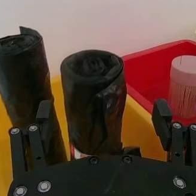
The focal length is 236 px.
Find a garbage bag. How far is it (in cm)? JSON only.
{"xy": [91, 81], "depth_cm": 14.0}
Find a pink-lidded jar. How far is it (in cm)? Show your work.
Location: (189, 84)
Edges: (182, 117), (192, 55)
Apparent size = √((192 - 182)² + (117 - 55)²) = 63 px
Real size ≈ 8.9 cm
Depth = focal length · real size / apparent size = 236 · 8.9 / 63 = 33.3 cm
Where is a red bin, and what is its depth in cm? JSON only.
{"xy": [148, 52], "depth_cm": 38.4}
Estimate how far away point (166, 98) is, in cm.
38.2
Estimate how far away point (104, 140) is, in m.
0.165
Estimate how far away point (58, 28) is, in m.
0.372
